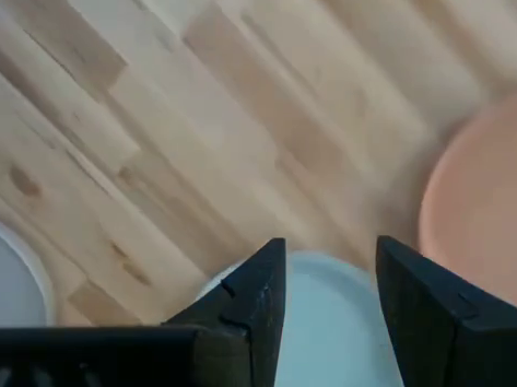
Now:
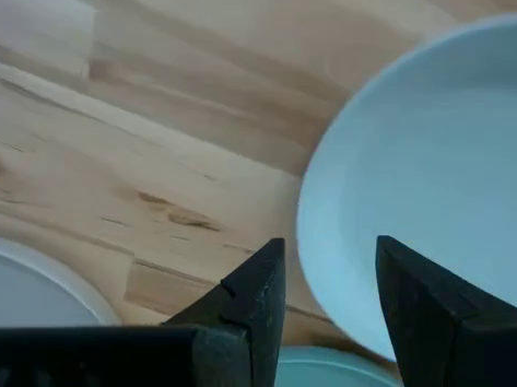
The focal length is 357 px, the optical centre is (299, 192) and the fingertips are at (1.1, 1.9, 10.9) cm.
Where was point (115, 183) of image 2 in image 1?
[101, 232]
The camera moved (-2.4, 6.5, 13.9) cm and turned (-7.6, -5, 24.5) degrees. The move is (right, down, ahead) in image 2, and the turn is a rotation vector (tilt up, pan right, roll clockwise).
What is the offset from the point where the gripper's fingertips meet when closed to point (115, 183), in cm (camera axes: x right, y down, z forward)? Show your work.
In image 1: (101, 232)
Lens distortion: small
Without the rotation = (101, 232) rotated by (7.6, 5, -24.5) degrees = (165, 253)
Parallax in y = 253 - 183 = 70 px
Pixels from centre = 253 - 192 = 61 px
Depth = (focal length * move down - pixels from centre * move ahead) / parallax = (357 * 6.5 - 61 * 13.9) / 70 = (2320.5 - 847.9) / 70 = 1472.6 / 70 = 21.0 cm
Right of the camera = (x - centre x) * depth / focal length = (115 - 299) * 21.0 / 357 = -10.8 cm
Down from the camera = (y - centre y) * depth / focal length = (183 - 192) * 21.0 / 357 = -0.5 cm
From the fingertips = (right, down, depth) - fingertips = (-10.8, -0.5, 21.0) - (1.1, 1.9, 10.9) = (-11.9, -2.4, 10.1) cm
Would the fingertips close on that exact spot? no
